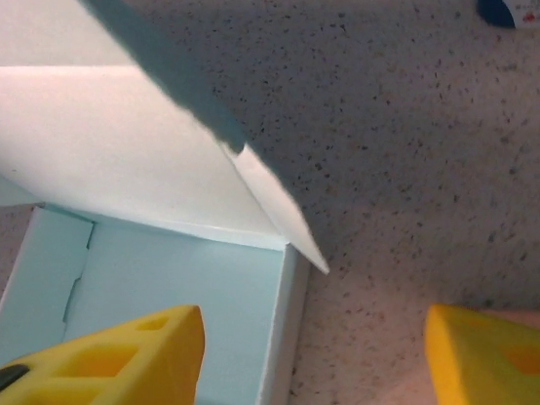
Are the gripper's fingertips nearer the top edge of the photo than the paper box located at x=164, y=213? No.
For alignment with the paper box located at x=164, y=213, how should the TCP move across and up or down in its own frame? 0.073 meters to the left, 0.025 meters down.
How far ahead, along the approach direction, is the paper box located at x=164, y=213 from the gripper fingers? 0.095 meters.
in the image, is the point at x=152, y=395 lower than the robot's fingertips Yes.
